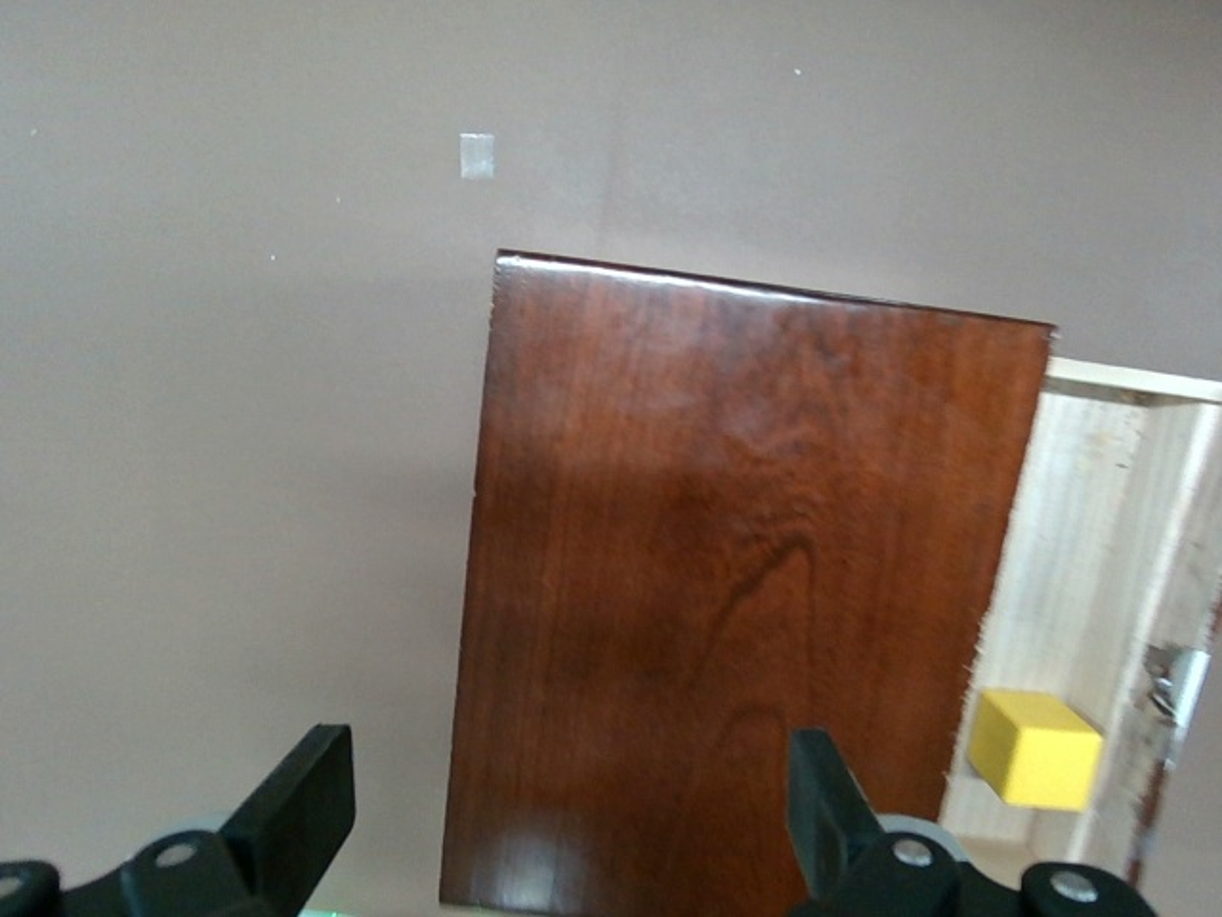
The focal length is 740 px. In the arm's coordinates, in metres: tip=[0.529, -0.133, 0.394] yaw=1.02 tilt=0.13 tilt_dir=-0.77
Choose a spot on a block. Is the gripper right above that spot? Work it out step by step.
Block: at (1035, 746)
Going straight down, the gripper lands at: (606, 511)
Error right in the picture ≈ 0.240 m
Error up in the picture ≈ -0.156 m
Picture right, in the arm's axes = (cos(yaw), sin(yaw)) = (cos(1.02), sin(1.02)) = (0.523, 0.852)
Picture up, in the arm's axes = (-sin(yaw), cos(yaw)) = (-0.852, 0.523)
Move = error right × picture right + error up × picture up = 0.240 × (0.523, 0.852) + (-0.156) × (-0.852, 0.523) = (0.258, 0.123) m
Goal = tip + move = (0.529, -0.133) + (0.258, 0.123) = (0.787, -0.010) m
Distance to move = √(0.258² + 0.123²) = 0.286 m
Lined up (within 0.02 m)? 0.286 ≥ 0.02, so no
